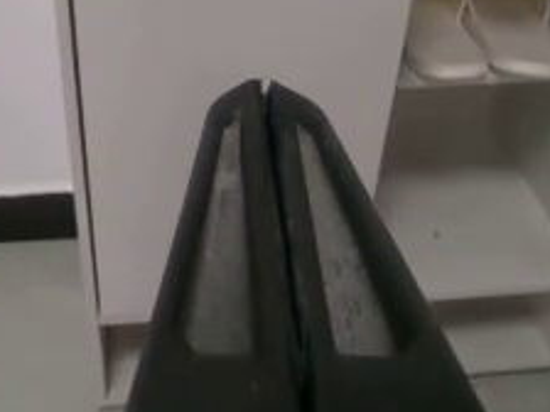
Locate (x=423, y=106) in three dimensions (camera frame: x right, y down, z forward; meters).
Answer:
(0.176, -0.121, 0.981)

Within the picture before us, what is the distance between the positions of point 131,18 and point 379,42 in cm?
18.1

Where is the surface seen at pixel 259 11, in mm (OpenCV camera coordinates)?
(-11, -133, 540)

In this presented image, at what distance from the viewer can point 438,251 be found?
846 millimetres

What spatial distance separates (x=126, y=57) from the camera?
0.535m

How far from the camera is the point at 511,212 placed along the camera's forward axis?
2.934ft

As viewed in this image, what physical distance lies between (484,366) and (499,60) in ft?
1.185

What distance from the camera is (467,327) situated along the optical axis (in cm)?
92.6

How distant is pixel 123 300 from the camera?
699 millimetres

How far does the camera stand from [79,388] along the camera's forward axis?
0.844 metres

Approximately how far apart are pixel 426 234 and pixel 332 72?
1.049ft

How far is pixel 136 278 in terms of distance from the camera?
2.247ft

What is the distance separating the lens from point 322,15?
0.556m

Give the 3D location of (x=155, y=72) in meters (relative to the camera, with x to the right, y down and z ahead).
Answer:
(-0.083, -0.093, 0.550)

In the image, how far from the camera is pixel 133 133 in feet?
1.904
